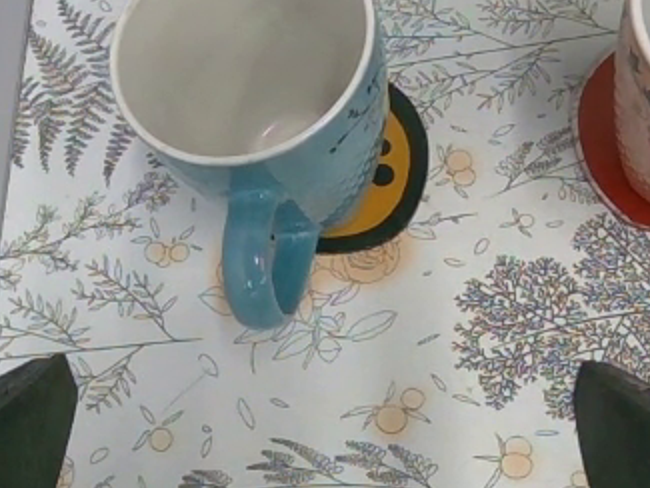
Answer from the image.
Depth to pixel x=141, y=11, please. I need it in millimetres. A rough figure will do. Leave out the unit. 268
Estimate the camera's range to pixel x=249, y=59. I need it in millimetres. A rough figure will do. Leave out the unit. 323
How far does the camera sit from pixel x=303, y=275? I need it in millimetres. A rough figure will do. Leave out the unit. 305
